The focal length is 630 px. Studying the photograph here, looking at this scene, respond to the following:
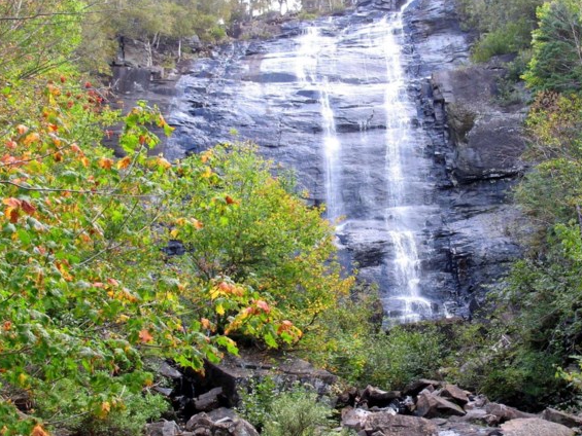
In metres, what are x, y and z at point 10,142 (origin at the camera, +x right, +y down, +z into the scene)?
(-1.88, -0.51, 4.41)

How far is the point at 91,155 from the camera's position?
13.8 metres

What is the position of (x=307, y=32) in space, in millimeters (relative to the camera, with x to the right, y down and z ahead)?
(1244, -13449, 45589)

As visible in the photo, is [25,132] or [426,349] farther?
[426,349]

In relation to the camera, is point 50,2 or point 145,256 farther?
point 50,2

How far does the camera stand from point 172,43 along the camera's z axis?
44.5m

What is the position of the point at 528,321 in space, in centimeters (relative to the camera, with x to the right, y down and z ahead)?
(578, 252, 1482)

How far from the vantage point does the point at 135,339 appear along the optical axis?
13.9ft

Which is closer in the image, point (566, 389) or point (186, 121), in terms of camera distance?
point (566, 389)

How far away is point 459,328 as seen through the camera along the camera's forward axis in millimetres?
19305

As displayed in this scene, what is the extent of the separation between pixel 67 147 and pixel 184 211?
124cm

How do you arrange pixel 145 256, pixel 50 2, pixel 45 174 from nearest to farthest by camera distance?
1. pixel 45 174
2. pixel 145 256
3. pixel 50 2

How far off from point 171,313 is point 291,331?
1298mm

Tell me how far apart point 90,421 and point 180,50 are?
1446 inches

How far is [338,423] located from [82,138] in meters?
10.3

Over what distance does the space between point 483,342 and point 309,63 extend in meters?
25.7

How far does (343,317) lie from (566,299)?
22.5 ft

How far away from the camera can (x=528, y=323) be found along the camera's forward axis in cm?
1479

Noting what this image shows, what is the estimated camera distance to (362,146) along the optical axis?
3129cm

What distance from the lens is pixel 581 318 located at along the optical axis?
13.6m

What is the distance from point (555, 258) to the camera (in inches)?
645

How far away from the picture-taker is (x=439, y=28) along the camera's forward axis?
41.6 meters

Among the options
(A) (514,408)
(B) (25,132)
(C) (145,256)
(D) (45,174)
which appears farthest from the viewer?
(A) (514,408)
